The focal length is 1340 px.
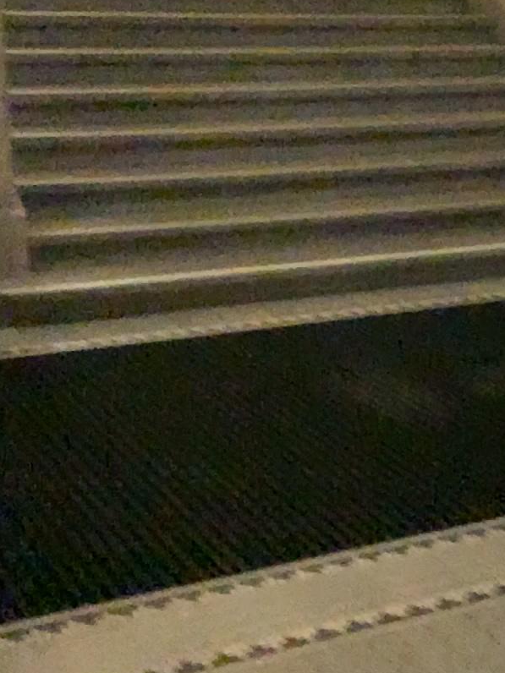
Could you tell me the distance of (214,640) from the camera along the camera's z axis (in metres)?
2.91

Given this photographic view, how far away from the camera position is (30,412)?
4297 millimetres

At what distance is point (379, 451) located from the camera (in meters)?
3.99

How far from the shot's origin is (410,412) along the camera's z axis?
430 centimetres

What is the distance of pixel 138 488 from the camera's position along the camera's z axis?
3.71 m

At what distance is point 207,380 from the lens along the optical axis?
464 centimetres
